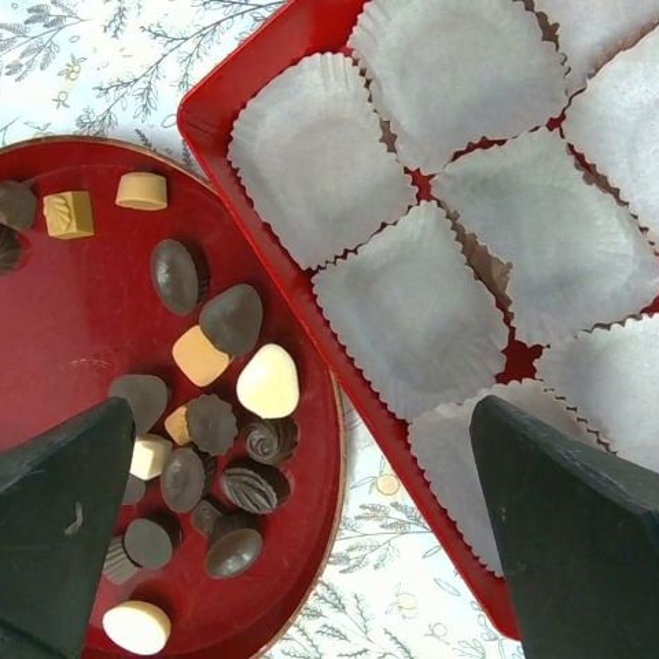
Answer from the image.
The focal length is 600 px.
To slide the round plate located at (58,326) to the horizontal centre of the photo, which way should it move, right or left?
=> right
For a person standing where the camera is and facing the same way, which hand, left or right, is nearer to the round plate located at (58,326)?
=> left
